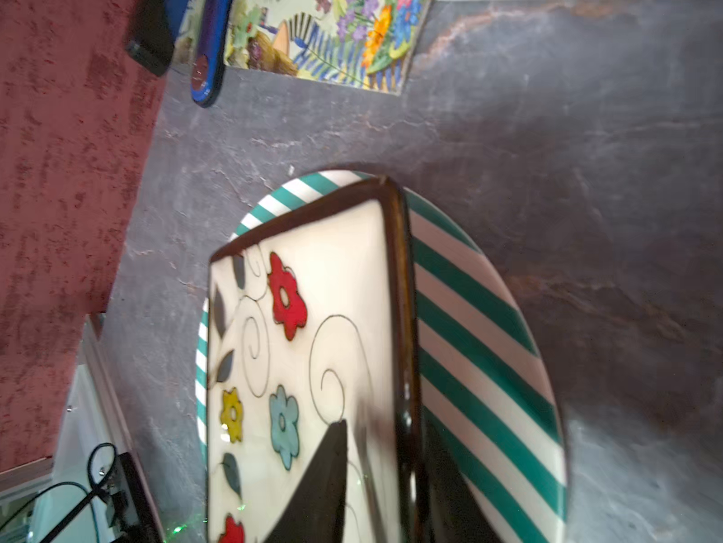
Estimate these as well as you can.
What's the distance to the round green-striped plate @ (479,328) from the camera position? Round it.
=> It's roughly 13 cm from the lens.
Not the pixel distance, the real one: how far is the spot at (172,48) from the round green-striped plate @ (479,328)? Round it.
=> Around 29 cm, point to point.
In this photo, does the spot at (516,54) lie less than 30 cm from the point the shot was taken from?
=> yes
Pick the nearer of the spot at (172,48) and the spot at (576,161).
=> Going with the spot at (576,161).
Is the spot at (109,391) further away from the camera than the spot at (635,129)?
=> yes
Ranking the spot at (320,374) and the spot at (417,160) by distance from the camera, which comes out farther?
=> The spot at (417,160) sits farther back.
need distance the spot at (516,54) to the spot at (320,374)
Round it.
=> Looks like 15 cm.
